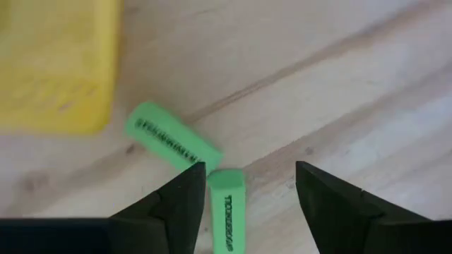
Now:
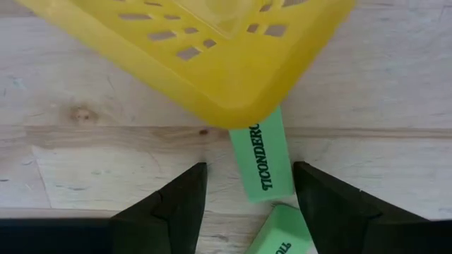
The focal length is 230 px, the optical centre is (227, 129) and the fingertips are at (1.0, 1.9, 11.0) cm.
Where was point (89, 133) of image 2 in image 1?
[48, 192]
